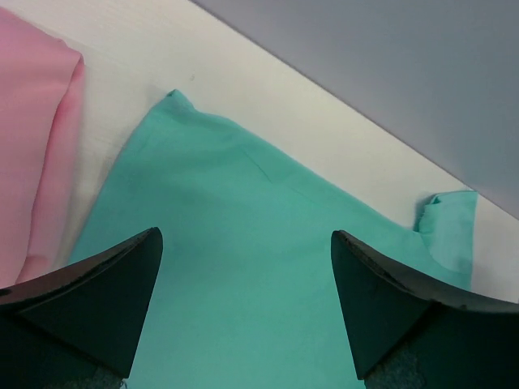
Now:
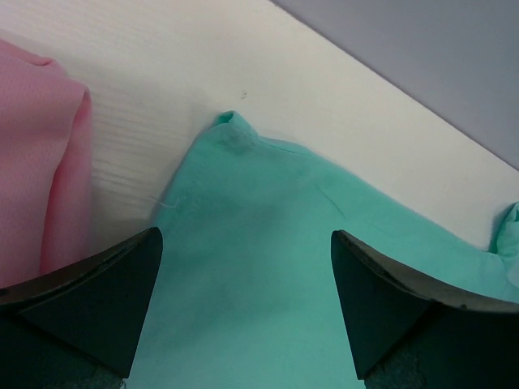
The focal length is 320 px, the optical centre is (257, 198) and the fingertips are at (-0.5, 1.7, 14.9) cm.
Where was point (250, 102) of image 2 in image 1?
[198, 84]
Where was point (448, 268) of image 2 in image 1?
[372, 238]
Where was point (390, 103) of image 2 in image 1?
[315, 99]
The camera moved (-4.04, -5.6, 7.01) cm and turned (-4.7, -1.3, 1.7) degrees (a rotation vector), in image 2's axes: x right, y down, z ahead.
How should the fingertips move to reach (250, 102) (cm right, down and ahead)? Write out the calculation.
Match in image 1: (198, 84)
Lens distortion: small
Without the rotation = (198, 84) rotated by (4.7, 1.3, -1.7) degrees = (200, 56)
Disparity in x = 200 - 250 = -50 px
Pixels from centre = 200 - 257 = -57 px
Depth = (focal length × move right - pixels from centre × move ahead) / disparity = (320 × (-4.04) - (-57) × 7.01) / (-50) = (-1292.8 - (-399.57)) / (-50) = -893.23 / (-50) = 17.9 cm
Right of the camera = (x - centre x) × depth / focal length = (250 - 257) × 17.9 / 320 = -0.4 cm
Down from the camera = (y - centre y) × depth / focal length = (102 - 198) × 17.9 / 320 = -5.4 cm
Offset = (right, down, depth) - fingertips = (-0.4, -5.4, 17.9) - (-0.5, 1.7, 14.9) = (0.1, -7.1, 3.0) cm
Between the fingers? no
